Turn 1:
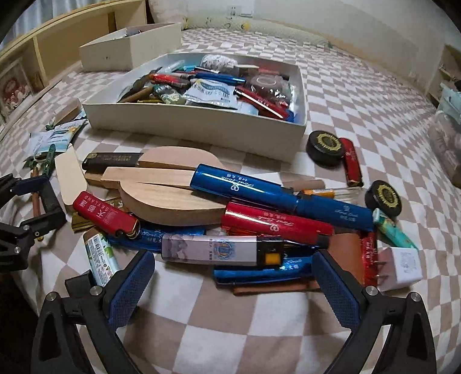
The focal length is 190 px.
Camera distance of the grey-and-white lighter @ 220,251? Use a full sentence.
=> The grey-and-white lighter @ 220,251 lies at roughly 0.109 m from the camera.
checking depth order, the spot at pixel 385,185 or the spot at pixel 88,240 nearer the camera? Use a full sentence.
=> The spot at pixel 385,185 and the spot at pixel 88,240 differ in depth, and the closer of them is the spot at pixel 88,240.
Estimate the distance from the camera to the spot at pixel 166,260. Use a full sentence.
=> The camera's distance to the spot at pixel 166,260 comes out to 0.113 m.
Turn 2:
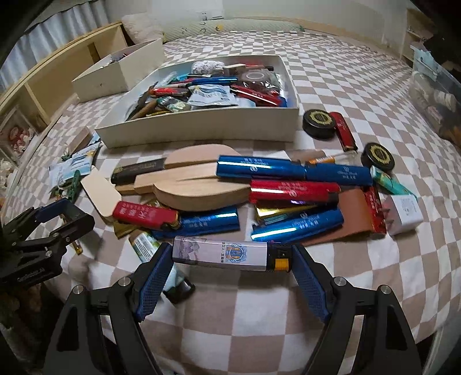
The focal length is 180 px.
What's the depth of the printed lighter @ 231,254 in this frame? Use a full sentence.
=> The printed lighter @ 231,254 appears at a camera distance of 0.108 m.
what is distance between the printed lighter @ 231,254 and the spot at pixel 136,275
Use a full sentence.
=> The vector from the printed lighter @ 231,254 to the spot at pixel 136,275 has a length of 0.058 m.
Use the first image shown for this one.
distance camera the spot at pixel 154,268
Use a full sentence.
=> The camera is separated from the spot at pixel 154,268 by 0.118 m.
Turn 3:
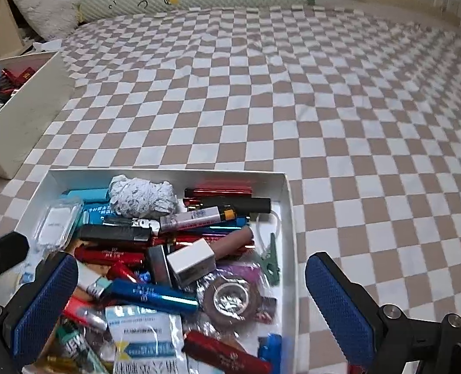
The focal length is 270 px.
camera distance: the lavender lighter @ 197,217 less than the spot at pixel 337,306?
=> nope
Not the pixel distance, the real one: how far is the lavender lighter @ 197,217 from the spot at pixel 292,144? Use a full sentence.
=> The real-world distance between the lavender lighter @ 197,217 and the spot at pixel 292,144 is approximately 0.188 m.
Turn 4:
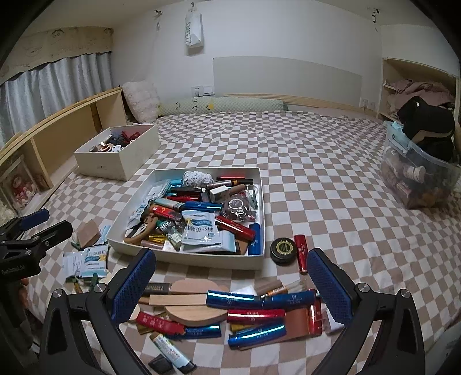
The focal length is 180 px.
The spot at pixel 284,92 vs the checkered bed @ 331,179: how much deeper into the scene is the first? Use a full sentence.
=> The difference in camera distance, the spot at pixel 284,92 minus the checkered bed @ 331,179, is 0.615 m.
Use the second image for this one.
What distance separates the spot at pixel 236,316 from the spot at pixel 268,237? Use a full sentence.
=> The distance from the spot at pixel 236,316 to the spot at pixel 268,237 is 0.066 m.
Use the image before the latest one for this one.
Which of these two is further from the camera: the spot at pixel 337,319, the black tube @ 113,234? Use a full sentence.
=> As for the spot at pixel 337,319 and the black tube @ 113,234, the farther away is the black tube @ 113,234.
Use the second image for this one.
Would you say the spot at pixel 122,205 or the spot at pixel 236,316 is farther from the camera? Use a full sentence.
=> In terms of distance to the camera, between the spot at pixel 122,205 and the spot at pixel 236,316 the larger belongs to the spot at pixel 122,205.
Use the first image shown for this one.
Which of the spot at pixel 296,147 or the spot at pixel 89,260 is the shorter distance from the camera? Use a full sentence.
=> Comparing the spot at pixel 296,147 with the spot at pixel 89,260, the nearer to the camera is the spot at pixel 89,260.
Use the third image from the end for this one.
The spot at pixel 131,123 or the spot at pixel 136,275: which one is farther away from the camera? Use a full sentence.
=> Of the spot at pixel 131,123 and the spot at pixel 136,275, the one sitting further away is the spot at pixel 131,123.
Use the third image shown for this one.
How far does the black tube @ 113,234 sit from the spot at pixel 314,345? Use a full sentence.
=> The direct distance between the spot at pixel 314,345 and the black tube @ 113,234 works out to 0.234 m.
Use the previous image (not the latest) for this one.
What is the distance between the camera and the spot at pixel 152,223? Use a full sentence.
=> The distance from the camera to the spot at pixel 152,223 is 0.290 m.
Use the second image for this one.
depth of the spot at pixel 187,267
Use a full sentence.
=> Measured from the camera, the spot at pixel 187,267 is 0.135 m away.
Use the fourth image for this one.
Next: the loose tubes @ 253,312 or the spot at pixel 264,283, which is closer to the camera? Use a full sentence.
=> Between the spot at pixel 264,283 and the loose tubes @ 253,312, the nearer to the camera turns out to be the loose tubes @ 253,312.
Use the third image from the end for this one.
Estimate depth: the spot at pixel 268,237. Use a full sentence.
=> The spot at pixel 268,237 appears at a camera distance of 0.133 m.
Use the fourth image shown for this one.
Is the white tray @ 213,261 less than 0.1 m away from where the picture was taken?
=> nope
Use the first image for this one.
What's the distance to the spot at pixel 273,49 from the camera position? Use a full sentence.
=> The estimated depth of the spot at pixel 273,49 from the camera is 0.551 m.
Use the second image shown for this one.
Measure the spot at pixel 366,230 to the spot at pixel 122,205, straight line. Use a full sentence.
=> The direct distance between the spot at pixel 366,230 and the spot at pixel 122,205 works out to 0.234 m.
